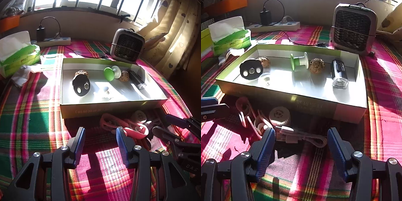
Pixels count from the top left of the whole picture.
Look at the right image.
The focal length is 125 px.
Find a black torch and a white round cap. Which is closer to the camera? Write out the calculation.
Black torch: pixel (338, 73), depth ≈ 20.0 cm
White round cap: pixel (280, 115), depth ≈ 15.3 cm
Comparison: 15.3 < 20.0
Closer: white round cap
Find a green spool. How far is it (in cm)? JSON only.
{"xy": [299, 61], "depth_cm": 22.7}
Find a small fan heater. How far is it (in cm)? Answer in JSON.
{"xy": [353, 28], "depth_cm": 25.0}
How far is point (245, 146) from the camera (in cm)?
14.0
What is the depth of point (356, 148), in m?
0.135
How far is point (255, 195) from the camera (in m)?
0.099
